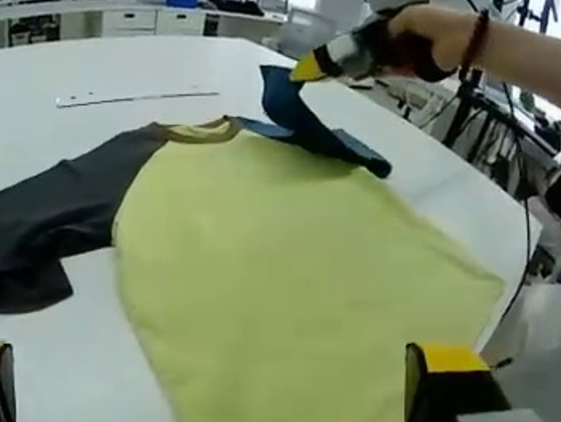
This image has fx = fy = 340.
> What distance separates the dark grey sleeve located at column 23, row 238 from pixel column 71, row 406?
About 0.14 m.
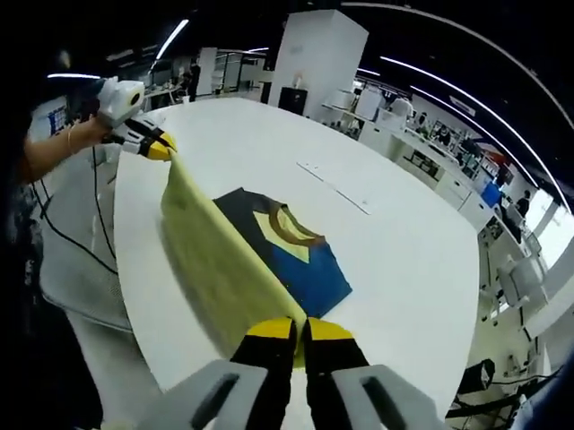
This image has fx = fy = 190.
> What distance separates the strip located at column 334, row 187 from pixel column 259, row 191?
About 0.23 m.
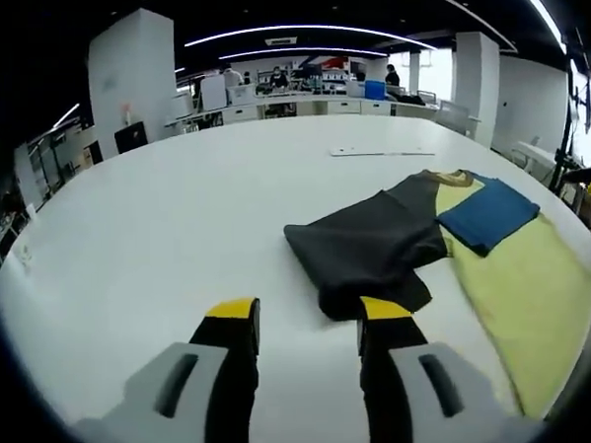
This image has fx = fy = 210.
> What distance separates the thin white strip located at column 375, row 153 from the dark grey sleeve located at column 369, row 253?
About 0.34 m.
